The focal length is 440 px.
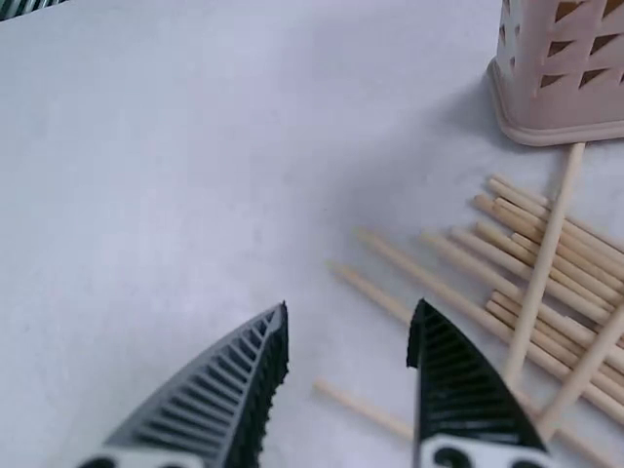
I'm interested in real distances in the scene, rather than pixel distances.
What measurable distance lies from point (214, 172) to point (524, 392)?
19.0 centimetres

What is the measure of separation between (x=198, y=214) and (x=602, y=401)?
0.202 metres

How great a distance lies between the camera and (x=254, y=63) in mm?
294

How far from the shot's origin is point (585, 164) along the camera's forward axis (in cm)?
20.5

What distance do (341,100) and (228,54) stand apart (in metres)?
0.099

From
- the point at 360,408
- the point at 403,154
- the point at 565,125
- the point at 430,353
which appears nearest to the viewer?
the point at 430,353

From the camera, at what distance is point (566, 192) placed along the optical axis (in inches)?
7.75

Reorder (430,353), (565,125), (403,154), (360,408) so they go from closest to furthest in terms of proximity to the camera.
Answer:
(430,353) < (360,408) < (565,125) < (403,154)

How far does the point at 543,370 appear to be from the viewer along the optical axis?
0.169m

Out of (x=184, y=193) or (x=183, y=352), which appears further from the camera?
(x=184, y=193)

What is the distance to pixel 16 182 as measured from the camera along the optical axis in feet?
0.965

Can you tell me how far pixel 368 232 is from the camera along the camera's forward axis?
0.215 metres

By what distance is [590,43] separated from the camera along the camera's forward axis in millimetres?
166

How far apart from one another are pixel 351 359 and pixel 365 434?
0.097 ft

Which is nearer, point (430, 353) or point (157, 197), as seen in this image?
point (430, 353)

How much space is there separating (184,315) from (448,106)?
17.6cm

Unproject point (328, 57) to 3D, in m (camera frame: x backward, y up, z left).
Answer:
(-0.280, 0.113, -0.010)

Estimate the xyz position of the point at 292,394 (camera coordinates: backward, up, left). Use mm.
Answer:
(-187, -68, 9)

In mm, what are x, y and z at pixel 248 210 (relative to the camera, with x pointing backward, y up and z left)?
(-238, 13, 35)

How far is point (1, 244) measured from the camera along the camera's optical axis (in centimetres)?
27.0

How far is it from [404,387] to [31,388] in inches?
7.12

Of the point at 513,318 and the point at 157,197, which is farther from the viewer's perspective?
the point at 157,197

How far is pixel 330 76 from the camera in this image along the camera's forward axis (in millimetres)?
272
